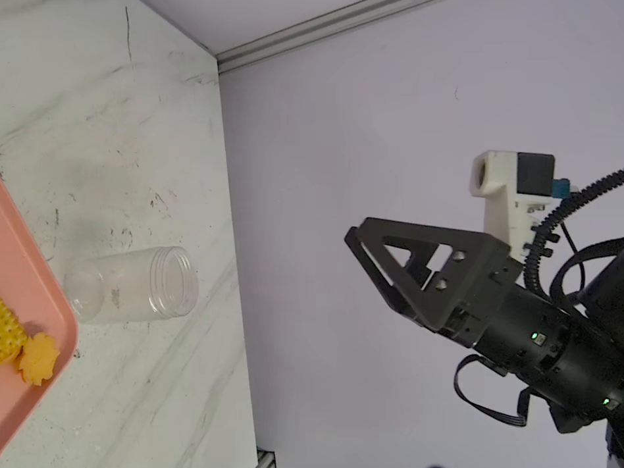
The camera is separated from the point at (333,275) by 83.9 cm.
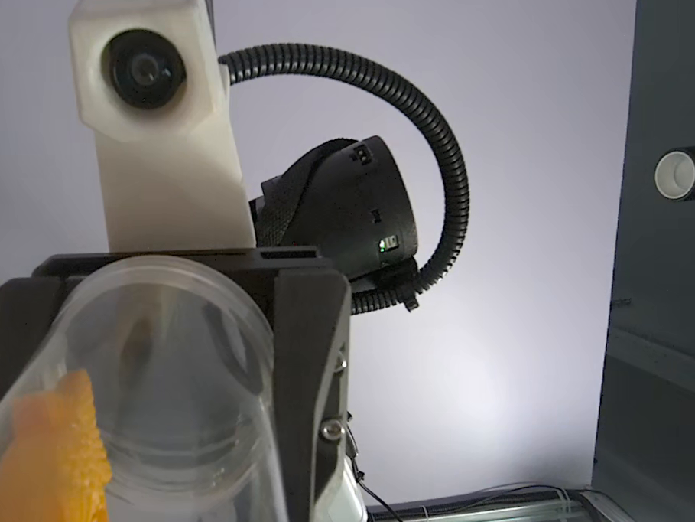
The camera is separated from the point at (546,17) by 79.4 cm.
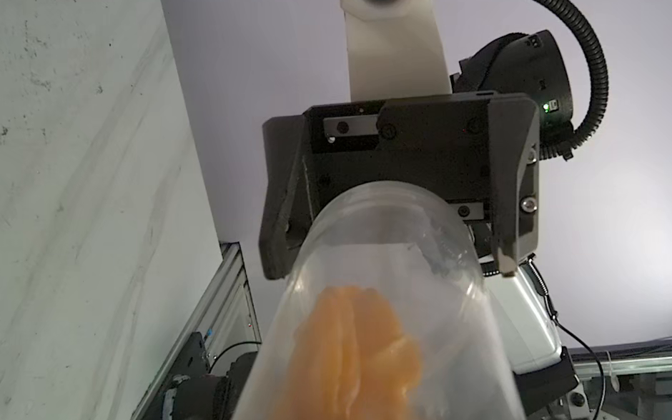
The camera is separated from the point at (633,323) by 86.5 cm.
